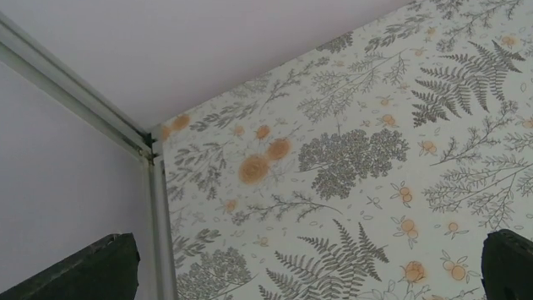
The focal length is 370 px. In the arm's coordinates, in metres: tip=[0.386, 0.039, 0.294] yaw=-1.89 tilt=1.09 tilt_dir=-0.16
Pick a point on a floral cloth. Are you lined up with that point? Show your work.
Floral cloth: at (455, 127)
Spot straight below the gripper: below the picture
Error right in the picture ≈ 0.090 m
Error up in the picture ≈ 0.210 m
Picture right, in the arm's axes = (cos(yaw), sin(yaw)) = (cos(-1.89), sin(-1.89)) = (-0.314, -0.949)
Picture up, in the arm's axes = (-sin(yaw), cos(yaw)) = (0.949, -0.314)
Move = error right × picture right + error up × picture up = 0.090 × (-0.314, -0.949) + 0.210 × (0.949, -0.314) = (0.171, -0.151) m
Goal = tip + move = (0.386, 0.039) + (0.171, -0.151) = (0.557, -0.112) m
Length of the move = √(0.171² + (-0.151)²) = 0.228 m
Lined up (within 0.02 m)? 0.228 ≥ 0.02, so no
